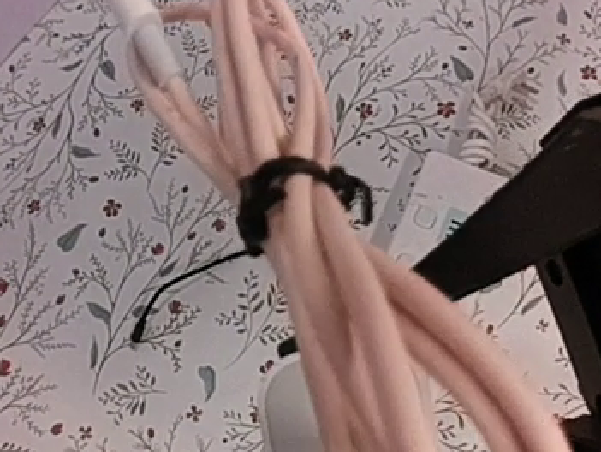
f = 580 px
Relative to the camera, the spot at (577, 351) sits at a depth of 145 mm.
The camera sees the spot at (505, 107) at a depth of 514 mm.
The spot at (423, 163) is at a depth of 464 mm.
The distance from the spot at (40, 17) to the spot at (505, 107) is 511 mm.
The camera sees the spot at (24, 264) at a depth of 485 mm.
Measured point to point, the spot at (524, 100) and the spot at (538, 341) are 227 mm apart.
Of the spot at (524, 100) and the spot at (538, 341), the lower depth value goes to the spot at (538, 341).
